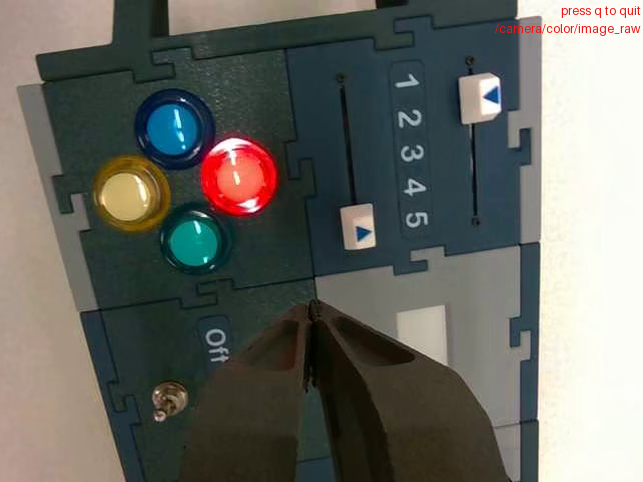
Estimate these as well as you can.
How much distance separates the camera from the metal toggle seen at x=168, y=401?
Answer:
~8.0 inches.
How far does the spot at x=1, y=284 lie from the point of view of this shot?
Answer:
~10.4 inches.
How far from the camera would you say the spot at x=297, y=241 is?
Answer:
~7.7 inches.
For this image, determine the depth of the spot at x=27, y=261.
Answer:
~10.3 inches.
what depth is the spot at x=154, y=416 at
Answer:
~8.1 inches.
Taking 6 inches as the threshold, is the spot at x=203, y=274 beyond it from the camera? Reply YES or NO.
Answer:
YES.
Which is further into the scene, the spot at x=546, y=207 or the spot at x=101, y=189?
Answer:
The spot at x=546, y=207.
